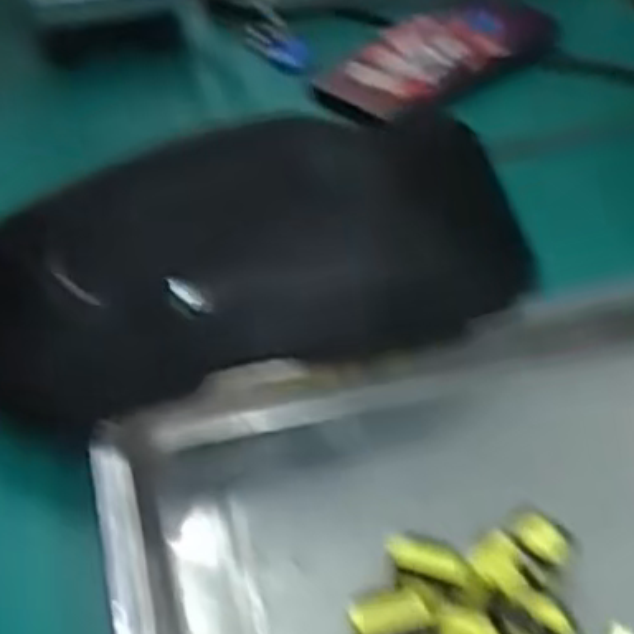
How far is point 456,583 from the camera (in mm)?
347

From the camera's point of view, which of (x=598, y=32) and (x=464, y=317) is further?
(x=598, y=32)

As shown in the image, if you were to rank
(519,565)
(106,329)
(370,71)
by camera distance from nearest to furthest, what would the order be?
(519,565), (106,329), (370,71)

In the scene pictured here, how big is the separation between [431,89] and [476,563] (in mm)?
384

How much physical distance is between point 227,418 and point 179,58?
0.375 meters

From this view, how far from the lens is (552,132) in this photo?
0.622m

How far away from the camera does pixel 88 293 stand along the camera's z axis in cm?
43.9

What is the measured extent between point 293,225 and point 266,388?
70 mm

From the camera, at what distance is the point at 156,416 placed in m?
0.421

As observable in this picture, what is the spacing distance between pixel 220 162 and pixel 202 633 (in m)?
0.198

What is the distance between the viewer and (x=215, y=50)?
72.6cm

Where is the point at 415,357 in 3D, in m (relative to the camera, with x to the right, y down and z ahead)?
(0.041, 0.017, 0.444)

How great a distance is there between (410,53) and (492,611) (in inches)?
17.34

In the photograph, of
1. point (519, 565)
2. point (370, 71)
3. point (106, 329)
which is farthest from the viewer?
point (370, 71)

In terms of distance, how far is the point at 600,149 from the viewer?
62.7 cm

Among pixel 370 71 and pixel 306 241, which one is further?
pixel 370 71

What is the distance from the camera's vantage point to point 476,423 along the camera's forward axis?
0.439 metres

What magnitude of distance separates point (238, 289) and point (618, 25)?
1.271ft

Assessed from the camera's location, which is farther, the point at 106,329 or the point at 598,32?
the point at 598,32

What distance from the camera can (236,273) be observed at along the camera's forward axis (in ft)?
1.437

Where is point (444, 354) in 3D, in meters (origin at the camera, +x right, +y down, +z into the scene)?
(0.053, 0.016, 0.445)

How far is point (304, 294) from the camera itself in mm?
438

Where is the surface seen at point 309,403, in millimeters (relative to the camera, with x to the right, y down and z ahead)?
(-3, 36, 436)
